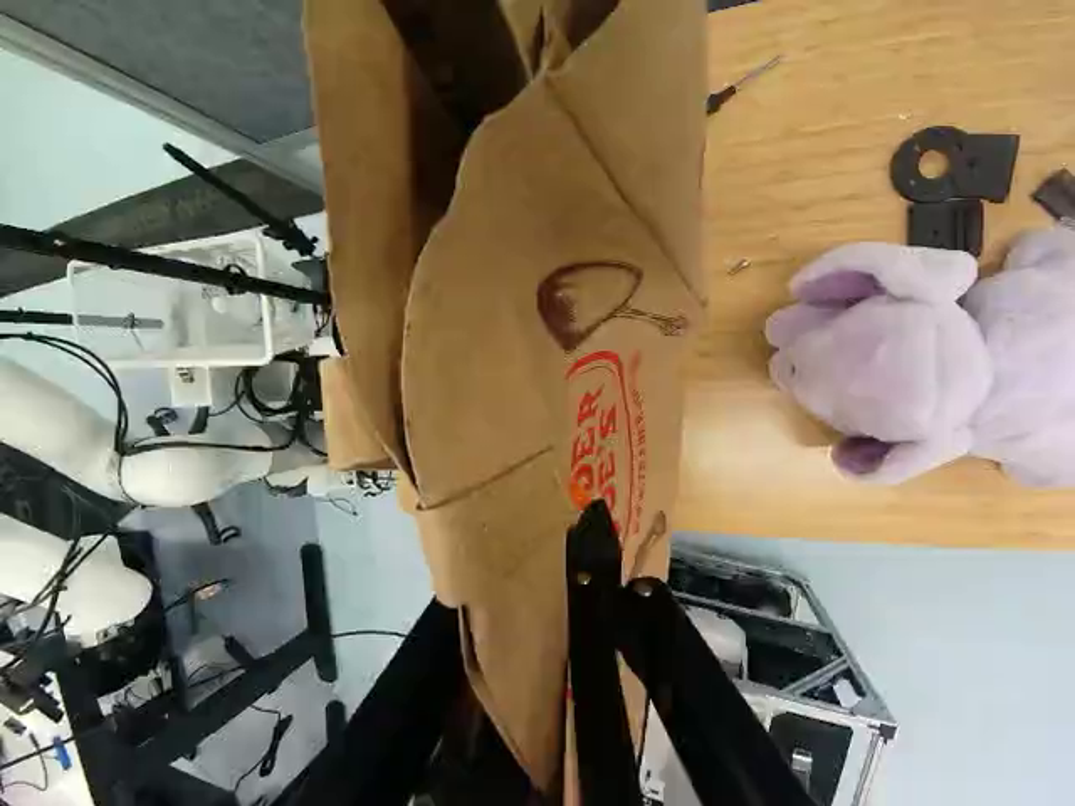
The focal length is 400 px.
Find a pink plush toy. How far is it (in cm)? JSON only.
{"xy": [931, 376], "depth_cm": 27.0}
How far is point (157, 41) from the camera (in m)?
0.463
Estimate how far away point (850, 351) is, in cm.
30.1
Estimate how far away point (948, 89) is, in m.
0.388
